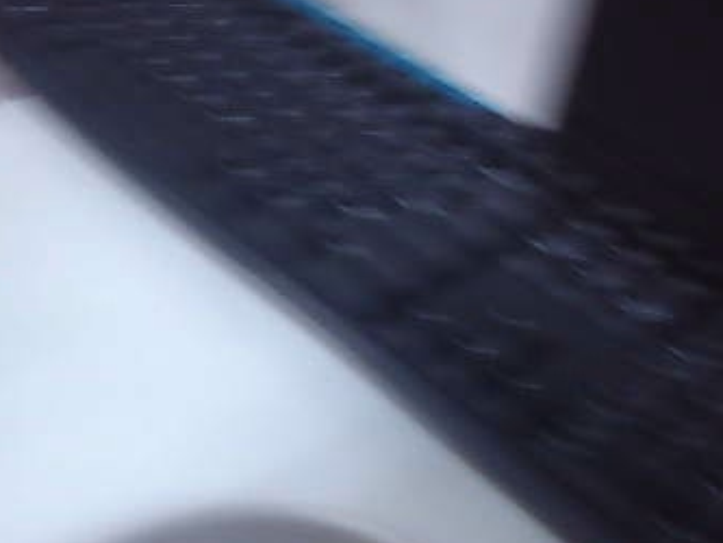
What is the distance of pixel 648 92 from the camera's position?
0.258 m

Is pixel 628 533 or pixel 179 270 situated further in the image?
pixel 179 270

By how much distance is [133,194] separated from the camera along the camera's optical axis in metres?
0.389

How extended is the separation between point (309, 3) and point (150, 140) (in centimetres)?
12.7

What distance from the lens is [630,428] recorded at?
0.283 meters

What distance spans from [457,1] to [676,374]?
12.67 inches

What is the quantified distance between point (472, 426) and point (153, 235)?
0.497ft

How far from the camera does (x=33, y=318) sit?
33.5 cm

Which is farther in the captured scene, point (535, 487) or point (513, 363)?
point (513, 363)

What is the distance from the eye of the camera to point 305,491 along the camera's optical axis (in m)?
0.289

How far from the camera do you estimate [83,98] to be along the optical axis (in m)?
0.403

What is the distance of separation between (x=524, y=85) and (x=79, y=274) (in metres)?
0.283

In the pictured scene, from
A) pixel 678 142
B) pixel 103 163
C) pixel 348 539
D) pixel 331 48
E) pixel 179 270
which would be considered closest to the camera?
pixel 678 142

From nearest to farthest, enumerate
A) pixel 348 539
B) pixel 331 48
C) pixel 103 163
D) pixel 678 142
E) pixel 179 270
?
pixel 678 142 → pixel 348 539 → pixel 179 270 → pixel 103 163 → pixel 331 48

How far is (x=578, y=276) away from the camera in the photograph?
0.332 m

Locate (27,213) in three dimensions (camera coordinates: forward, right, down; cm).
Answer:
(37.6, -12.8, -2.2)

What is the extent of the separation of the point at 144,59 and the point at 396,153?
0.121 meters

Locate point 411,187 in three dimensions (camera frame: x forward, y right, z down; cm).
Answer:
(36.4, 1.8, -3.0)

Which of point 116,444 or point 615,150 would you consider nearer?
point 615,150

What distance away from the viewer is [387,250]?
1.104 feet

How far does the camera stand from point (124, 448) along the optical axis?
0.296 m

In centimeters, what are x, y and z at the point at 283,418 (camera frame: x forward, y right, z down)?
(31.0, -2.5, 4.6)

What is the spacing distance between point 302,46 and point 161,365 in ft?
0.579
